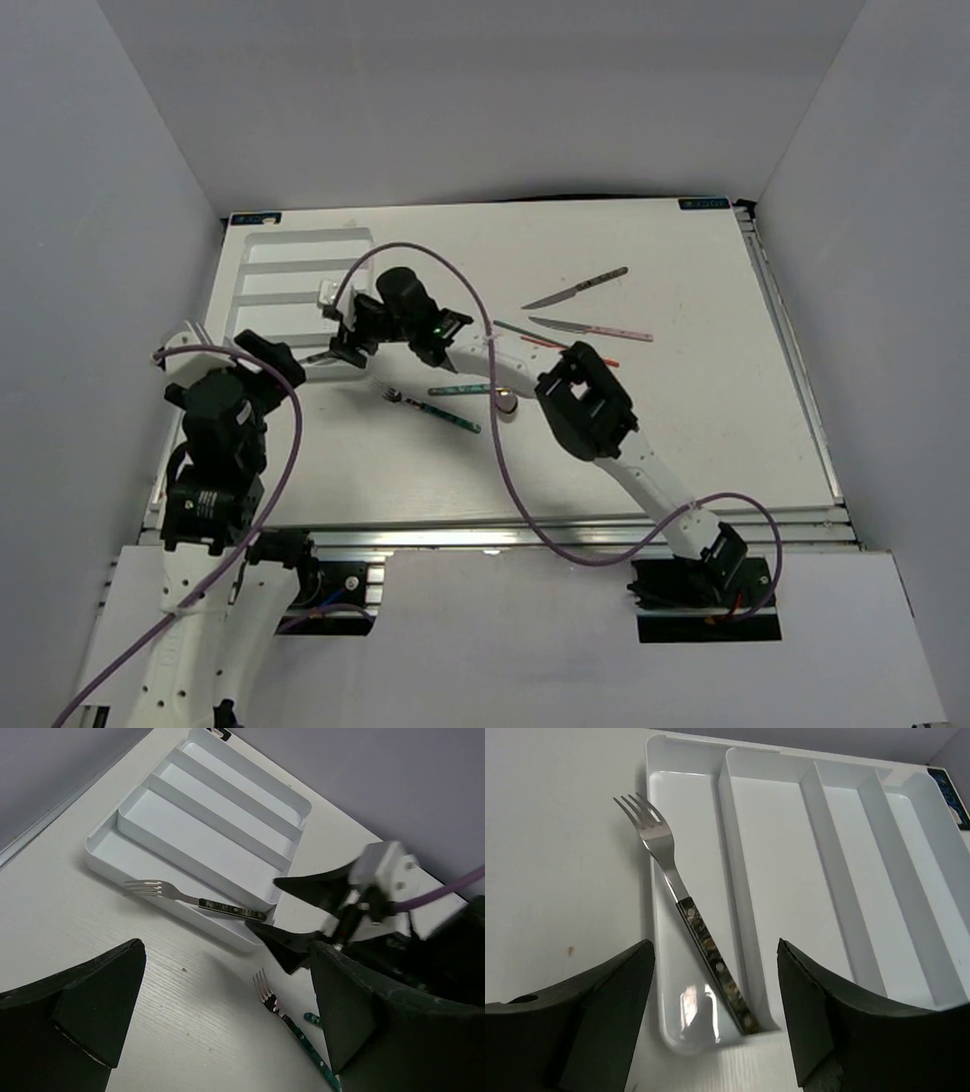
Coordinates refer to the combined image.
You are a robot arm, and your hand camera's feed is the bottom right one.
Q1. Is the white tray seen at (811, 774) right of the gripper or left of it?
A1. right

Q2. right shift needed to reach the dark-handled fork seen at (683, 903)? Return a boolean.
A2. False

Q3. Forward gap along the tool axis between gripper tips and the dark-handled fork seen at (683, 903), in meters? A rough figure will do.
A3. 0.07

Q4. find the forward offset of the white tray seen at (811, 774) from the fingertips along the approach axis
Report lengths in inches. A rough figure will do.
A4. 10

